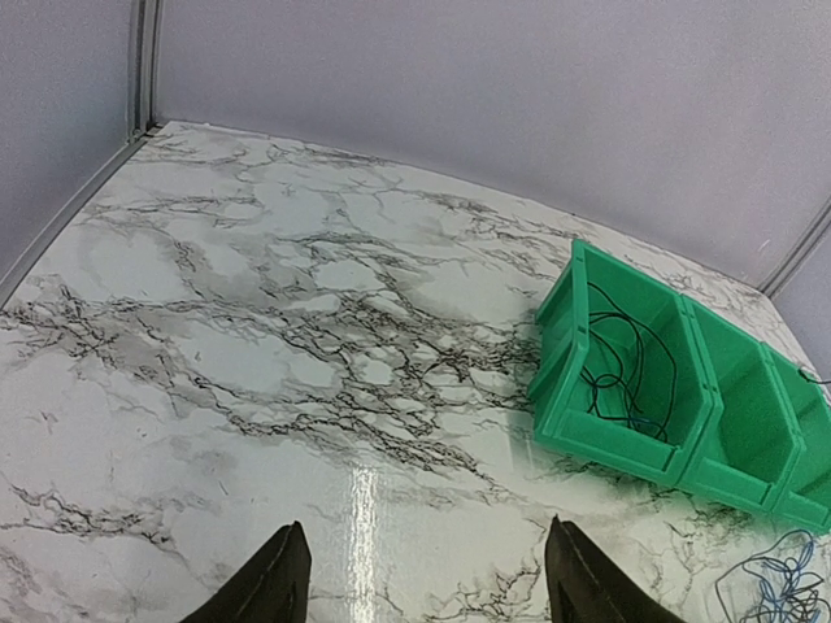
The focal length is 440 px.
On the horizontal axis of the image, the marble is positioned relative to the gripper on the left.
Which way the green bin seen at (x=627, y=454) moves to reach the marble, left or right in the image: left.
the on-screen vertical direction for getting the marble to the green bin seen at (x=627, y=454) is down
